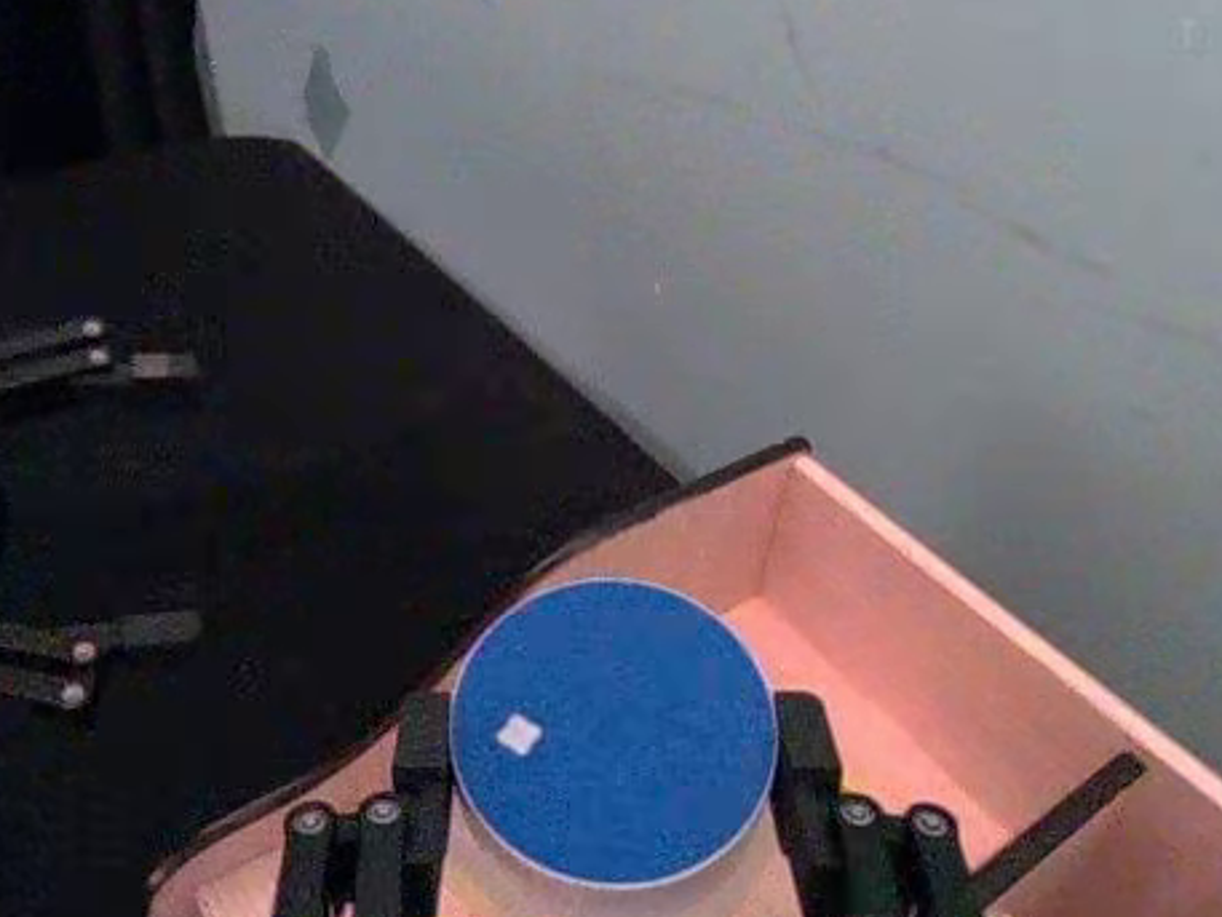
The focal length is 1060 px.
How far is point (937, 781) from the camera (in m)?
0.27
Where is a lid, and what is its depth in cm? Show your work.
Location: (613, 728)
Opposite edges: (450, 733), (776, 733)
Apparent span = 776 − 450 = 326 px
Real span ≈ 4.7 cm
Distance from the camera = focal length × real span ÷ apparent span = 1060 × 4.7 ÷ 326 = 15.3 cm
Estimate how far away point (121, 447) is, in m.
0.48
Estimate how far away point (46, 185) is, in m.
0.67
